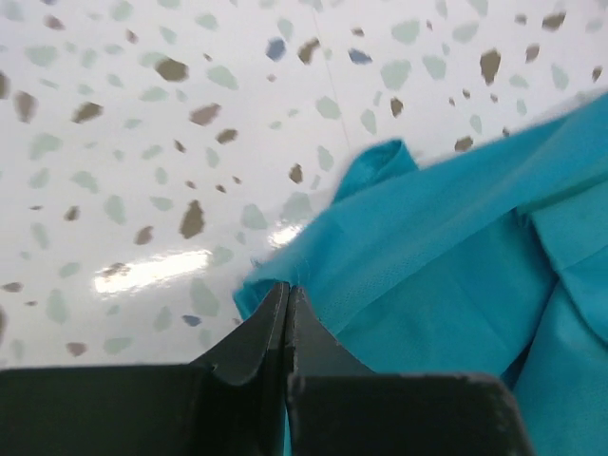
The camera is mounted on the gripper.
Q: is point x=46, y=101 closer than 500 millimeters to the camera
True or false?
A: true
Q: Give me the range from the camera to point x=256, y=175.
A: Looks like 242 millimeters.
Q: Would point x=38, y=242 be more than 400 millimeters from the camera in this shot? True or false?
A: false
Q: Looking at this photo, what's the depth of point x=401, y=267?
A: Depth: 200 millimeters.
Q: Could you estimate how far point x=540, y=264 is from the camera?
A: The camera is 232 millimeters from point x=540, y=264.
Q: In this picture, how far from the camera is point x=428, y=105?
A: 251 millimeters.
Q: Report the depth value at point x=43, y=133.
A: Estimated at 239 millimeters.
